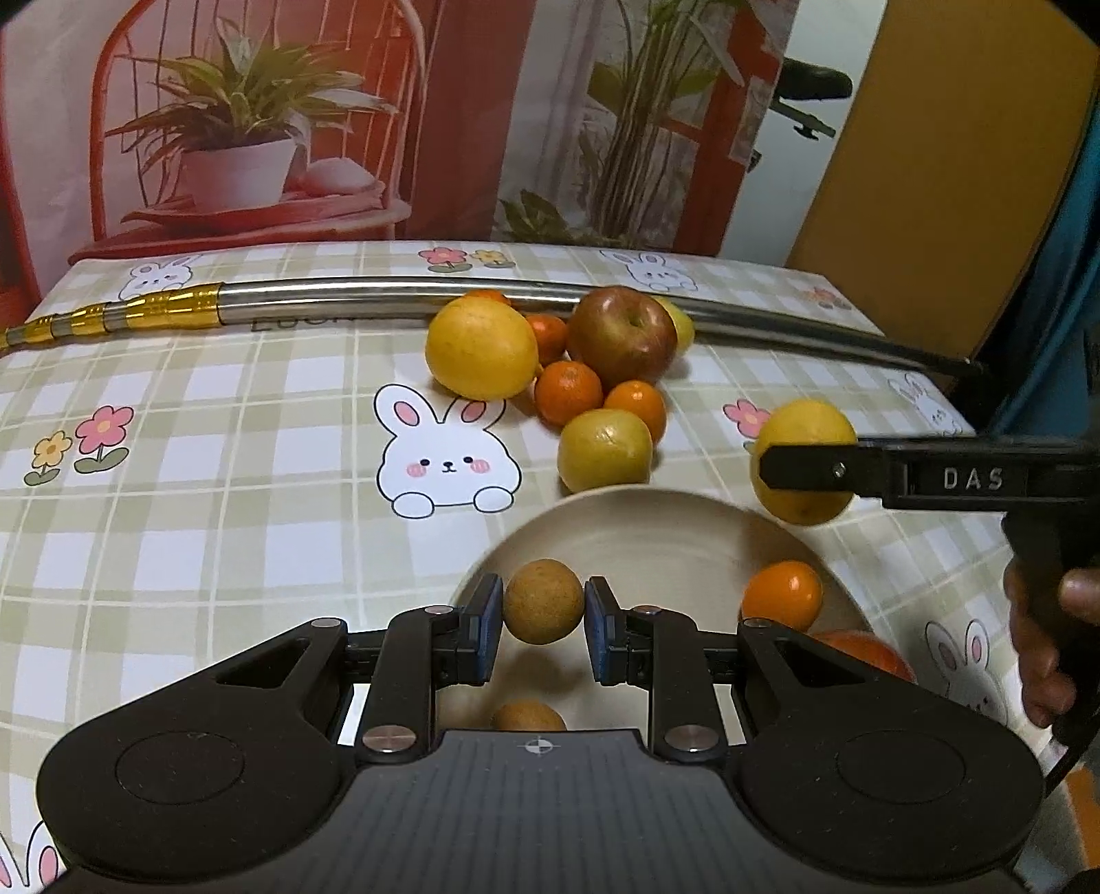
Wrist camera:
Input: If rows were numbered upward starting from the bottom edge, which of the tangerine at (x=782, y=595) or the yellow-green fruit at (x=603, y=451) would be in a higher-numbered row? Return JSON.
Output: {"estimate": "the yellow-green fruit"}
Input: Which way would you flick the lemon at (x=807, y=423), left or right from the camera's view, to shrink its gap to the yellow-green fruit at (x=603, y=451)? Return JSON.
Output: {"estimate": "left"}
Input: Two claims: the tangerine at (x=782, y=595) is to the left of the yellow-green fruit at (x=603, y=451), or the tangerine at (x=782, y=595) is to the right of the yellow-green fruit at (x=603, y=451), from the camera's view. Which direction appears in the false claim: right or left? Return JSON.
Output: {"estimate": "left"}
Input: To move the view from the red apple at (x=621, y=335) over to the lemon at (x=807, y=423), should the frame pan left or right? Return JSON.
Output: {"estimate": "right"}
